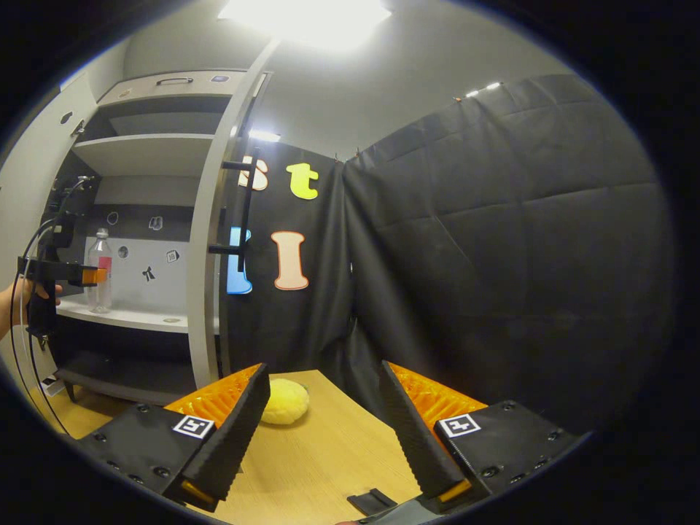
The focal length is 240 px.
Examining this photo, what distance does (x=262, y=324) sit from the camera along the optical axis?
900mm

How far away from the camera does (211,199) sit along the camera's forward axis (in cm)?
17.5

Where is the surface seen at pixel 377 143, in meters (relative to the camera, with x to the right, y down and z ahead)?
(0.163, -0.720, 1.095)

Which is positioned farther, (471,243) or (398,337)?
(398,337)

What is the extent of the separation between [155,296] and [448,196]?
108.3 cm

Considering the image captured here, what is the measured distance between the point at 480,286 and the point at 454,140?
25.02 inches

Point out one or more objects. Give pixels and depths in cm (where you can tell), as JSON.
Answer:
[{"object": "wooden table", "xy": [323, 467]}, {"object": "yellow fluffy ball", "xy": [285, 401], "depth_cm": 48.4}]

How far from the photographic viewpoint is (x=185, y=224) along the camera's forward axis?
0.607 metres

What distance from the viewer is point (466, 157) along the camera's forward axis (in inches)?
27.92

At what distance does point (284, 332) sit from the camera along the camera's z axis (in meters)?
0.955

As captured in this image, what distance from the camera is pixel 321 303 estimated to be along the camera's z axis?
42.24 inches

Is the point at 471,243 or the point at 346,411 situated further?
the point at 471,243

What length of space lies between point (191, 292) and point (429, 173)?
927 millimetres

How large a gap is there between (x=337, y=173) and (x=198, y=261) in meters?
1.256

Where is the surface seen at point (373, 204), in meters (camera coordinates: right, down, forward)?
(0.117, -0.311, 1.076)

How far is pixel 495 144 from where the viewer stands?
0.610 meters

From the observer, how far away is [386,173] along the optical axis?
3.374 feet

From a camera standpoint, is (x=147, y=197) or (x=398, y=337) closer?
(x=147, y=197)
